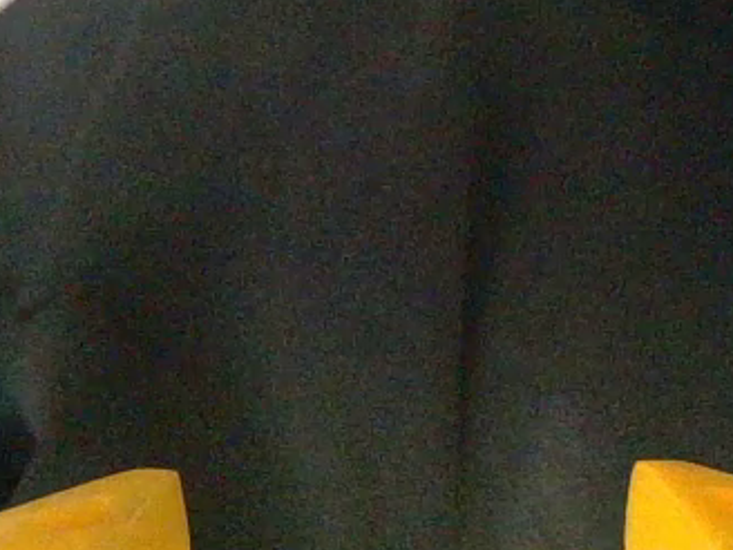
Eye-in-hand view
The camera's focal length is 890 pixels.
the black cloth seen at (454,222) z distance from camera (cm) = 15.2
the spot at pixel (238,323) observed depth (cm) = 16.8
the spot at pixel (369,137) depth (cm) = 15.7
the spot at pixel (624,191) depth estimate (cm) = 14.3
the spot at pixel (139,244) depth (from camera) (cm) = 17.1
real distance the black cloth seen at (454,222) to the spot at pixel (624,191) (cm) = 2.9
